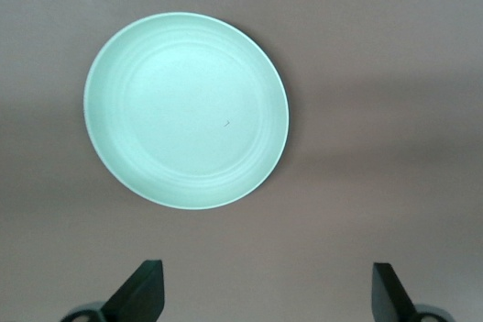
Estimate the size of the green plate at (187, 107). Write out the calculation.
Physical size ≈ 22.5 cm
Edges: (84, 111), (288, 111)
Apparent size = 288 − 84 = 204 px
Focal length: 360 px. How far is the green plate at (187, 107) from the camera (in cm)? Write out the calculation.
Distance = focal length × physical size ÷ apparent size = 360 × 22.5 ÷ 204 = 39.7 cm
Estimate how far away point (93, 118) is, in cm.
39.6
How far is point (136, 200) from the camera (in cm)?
45.2
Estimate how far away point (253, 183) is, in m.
0.429
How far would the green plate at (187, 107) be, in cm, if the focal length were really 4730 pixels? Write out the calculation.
Distance = focal length × physical size ÷ apparent size = 4730 × 22.5 ÷ 204 = 521.7 cm
